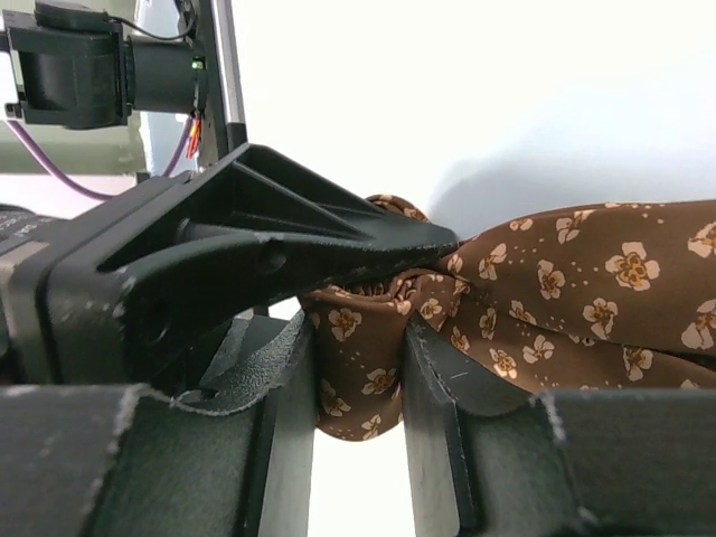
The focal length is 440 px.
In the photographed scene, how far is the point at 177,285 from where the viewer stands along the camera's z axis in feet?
0.26

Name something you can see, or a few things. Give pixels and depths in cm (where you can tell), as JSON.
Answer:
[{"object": "small green light", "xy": [199, 64], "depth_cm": 39.8}, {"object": "short red wire", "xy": [194, 135]}, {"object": "thin purple cable", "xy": [45, 162]}]

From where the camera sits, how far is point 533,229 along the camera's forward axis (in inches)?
5.16

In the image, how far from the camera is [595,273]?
11.7 cm

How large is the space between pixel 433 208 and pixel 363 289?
7.6 cm

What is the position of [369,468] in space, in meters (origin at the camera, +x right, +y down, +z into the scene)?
(0.005, 0.113, 0.258)

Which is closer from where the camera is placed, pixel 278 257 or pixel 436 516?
pixel 436 516

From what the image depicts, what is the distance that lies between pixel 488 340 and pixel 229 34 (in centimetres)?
37.1

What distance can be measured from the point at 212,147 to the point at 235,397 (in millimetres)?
389

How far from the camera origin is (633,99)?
121 mm

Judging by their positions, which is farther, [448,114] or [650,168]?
[448,114]

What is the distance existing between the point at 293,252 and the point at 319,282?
1.4 centimetres

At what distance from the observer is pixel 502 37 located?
15.5 cm

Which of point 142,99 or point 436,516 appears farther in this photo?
point 142,99

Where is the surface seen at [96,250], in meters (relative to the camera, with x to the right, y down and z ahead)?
(-0.048, -0.004, 0.082)

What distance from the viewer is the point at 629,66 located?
0.12 meters

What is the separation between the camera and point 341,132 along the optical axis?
0.25m

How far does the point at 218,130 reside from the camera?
1.323 feet
